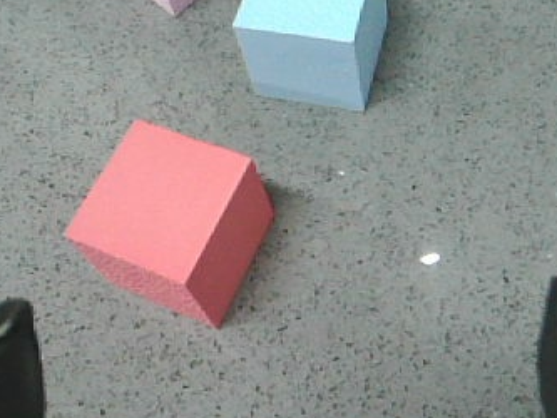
Input: What's the spacing between the jaw tips and the pale blue block in mm? Reply in plain English.
Output: Estimated at 281mm.
